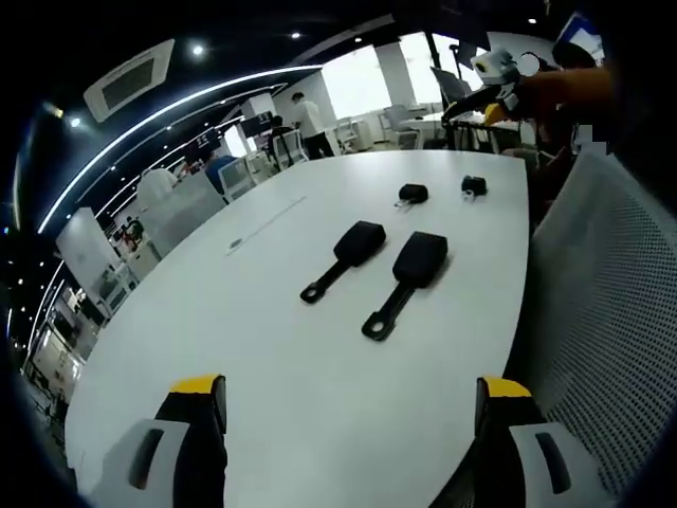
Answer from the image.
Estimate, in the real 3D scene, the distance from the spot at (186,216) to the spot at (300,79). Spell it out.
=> Four hundred seventy centimetres.
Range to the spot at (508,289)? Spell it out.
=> Twenty-one centimetres.
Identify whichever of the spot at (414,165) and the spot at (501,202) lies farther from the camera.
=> The spot at (414,165).
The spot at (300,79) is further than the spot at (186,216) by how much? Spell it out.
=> Two hundred sixty-two centimetres.
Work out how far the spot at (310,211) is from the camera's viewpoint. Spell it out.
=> Forty-nine centimetres.
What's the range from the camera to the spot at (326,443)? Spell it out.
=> Fifteen centimetres.
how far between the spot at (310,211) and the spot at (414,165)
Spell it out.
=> Thirty-two centimetres.
